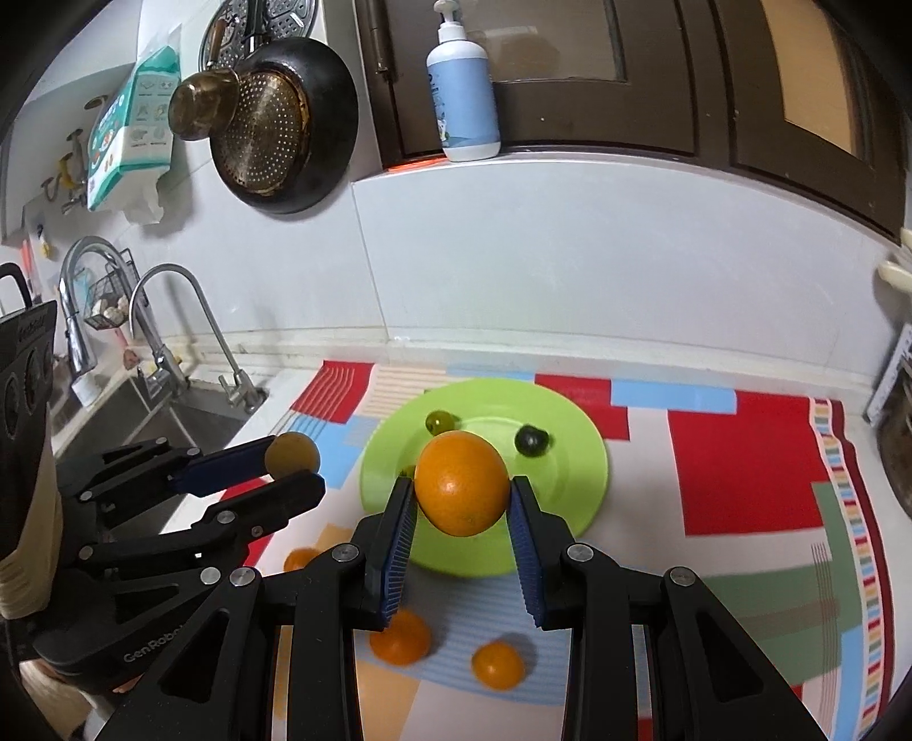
What is the Euclidean distance between the large orange at (460, 472) and the green plate at (568, 477) (meters)? Looks like 0.199m.
How wide should I open the fingers to get around the large orange at (460, 472) (meters)? I'd put it at 0.030m.
The large orange at (460, 472) or the tap at (245, 394): which one is farther away from the camera? It would be the tap.
